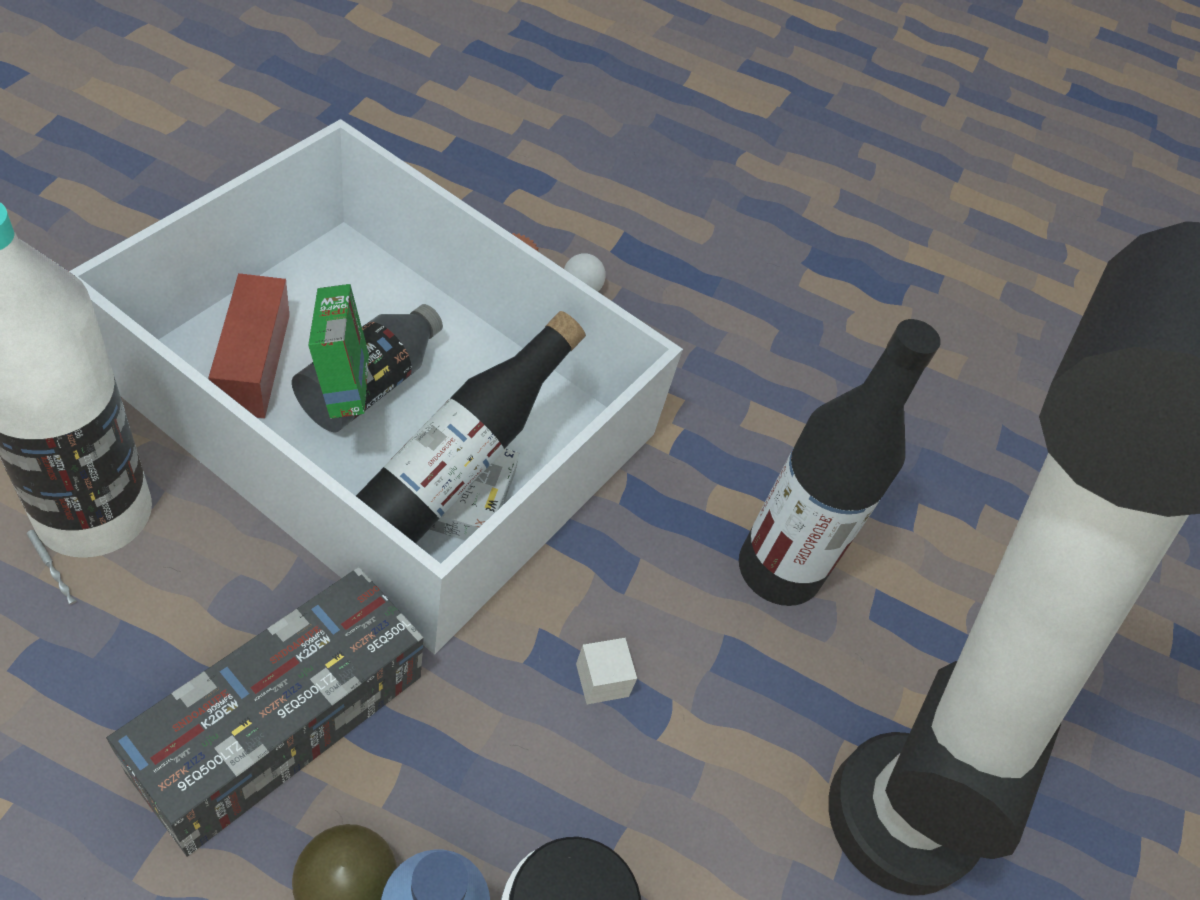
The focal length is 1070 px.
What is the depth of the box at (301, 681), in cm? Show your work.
Physical span ≈ 20.1 cm
Edges: (144, 799), (398, 610)
Span in the image = √((398 − 144)² + (799 − 610)²) = 317 px
Depth = focal length × physical span ÷ span in the image = 1070 × 20.1 ÷ 317 = 67.8 cm
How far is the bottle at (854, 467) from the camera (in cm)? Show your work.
Physical span ≈ 7.3 cm
Edges: (802, 432), (886, 488)
Span in the image = √((886 − 802)² + (488 − 432)²) = 101 px
Depth = focal length × physical span ÷ span in the image = 1070 × 7.3 ÷ 101 = 77.3 cm
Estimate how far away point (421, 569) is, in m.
0.750
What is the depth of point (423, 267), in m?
1.054
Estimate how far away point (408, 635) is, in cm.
76.4
